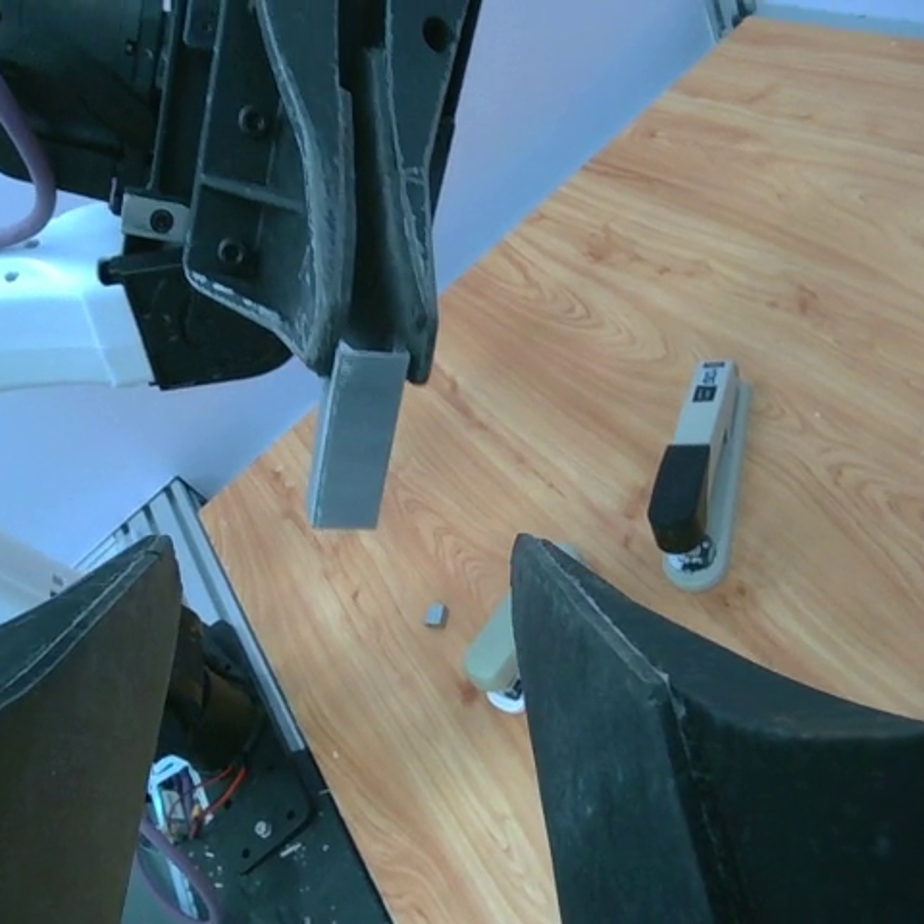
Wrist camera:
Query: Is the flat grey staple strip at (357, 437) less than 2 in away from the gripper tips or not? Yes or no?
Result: Yes
